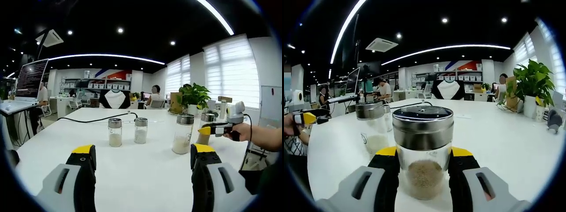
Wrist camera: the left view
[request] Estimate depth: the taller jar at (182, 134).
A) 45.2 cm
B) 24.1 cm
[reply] B
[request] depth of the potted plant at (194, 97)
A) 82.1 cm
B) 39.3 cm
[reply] A
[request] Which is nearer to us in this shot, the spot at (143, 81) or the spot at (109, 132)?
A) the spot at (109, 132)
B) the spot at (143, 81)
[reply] A
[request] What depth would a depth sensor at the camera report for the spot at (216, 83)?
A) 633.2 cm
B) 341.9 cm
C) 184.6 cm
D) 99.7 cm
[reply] C
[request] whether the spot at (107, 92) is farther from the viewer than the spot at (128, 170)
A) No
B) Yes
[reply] B
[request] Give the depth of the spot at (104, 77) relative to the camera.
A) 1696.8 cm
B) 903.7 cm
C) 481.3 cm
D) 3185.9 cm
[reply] C
